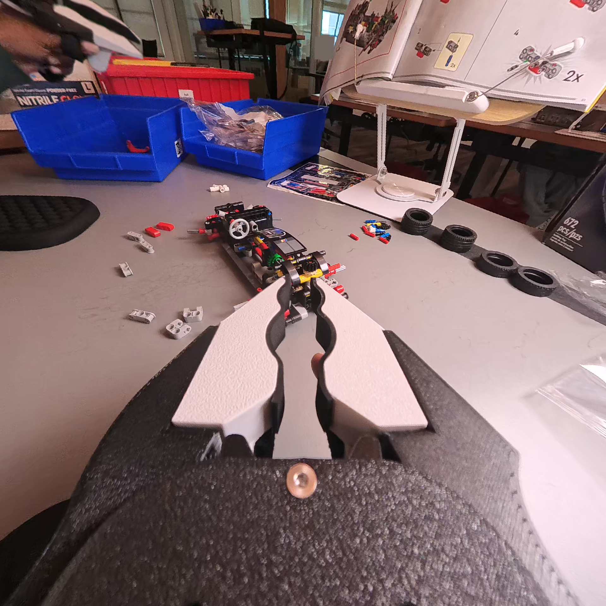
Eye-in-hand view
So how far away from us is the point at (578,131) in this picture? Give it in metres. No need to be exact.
1.12m
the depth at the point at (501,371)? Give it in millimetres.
221mm
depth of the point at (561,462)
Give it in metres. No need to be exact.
0.17m
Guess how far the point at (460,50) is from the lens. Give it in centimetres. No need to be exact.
31cm
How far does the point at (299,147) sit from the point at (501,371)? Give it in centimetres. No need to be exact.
58cm
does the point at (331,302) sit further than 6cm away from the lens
yes
